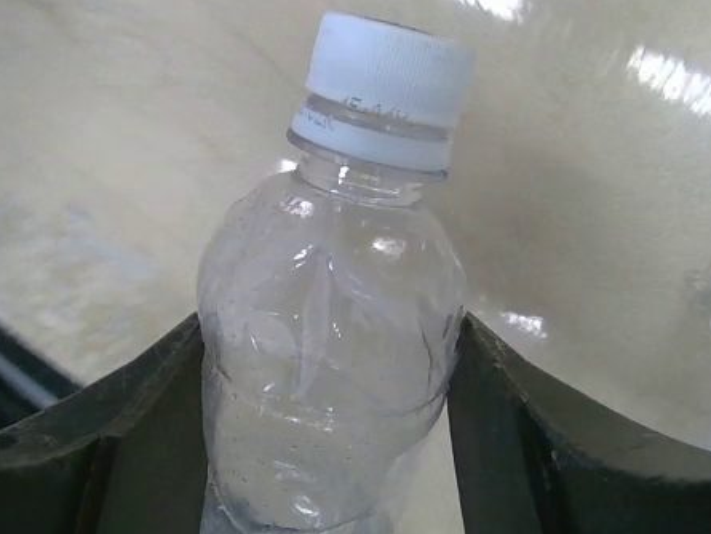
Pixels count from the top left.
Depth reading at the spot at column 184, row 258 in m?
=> Approx. 0.28m
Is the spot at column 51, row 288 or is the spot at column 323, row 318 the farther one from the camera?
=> The spot at column 51, row 288
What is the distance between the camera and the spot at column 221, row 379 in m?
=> Approx. 0.12m
